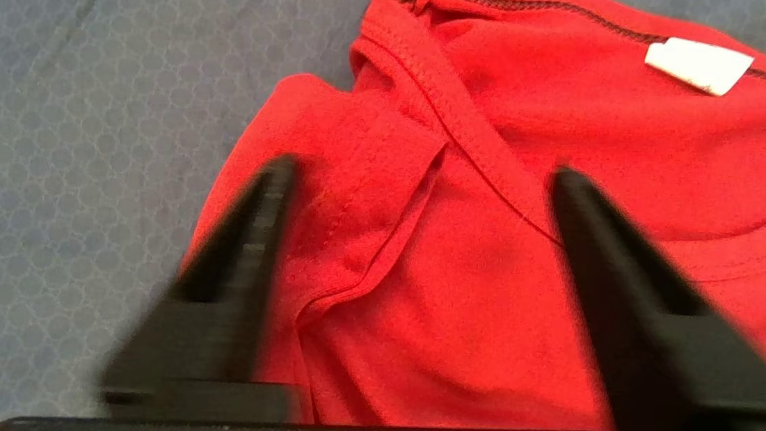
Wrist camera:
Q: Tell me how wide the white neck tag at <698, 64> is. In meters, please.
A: About 0.015 m.
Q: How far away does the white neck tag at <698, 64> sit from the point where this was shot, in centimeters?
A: About 15.7 cm.
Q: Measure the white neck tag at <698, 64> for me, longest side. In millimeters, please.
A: About 32 mm.
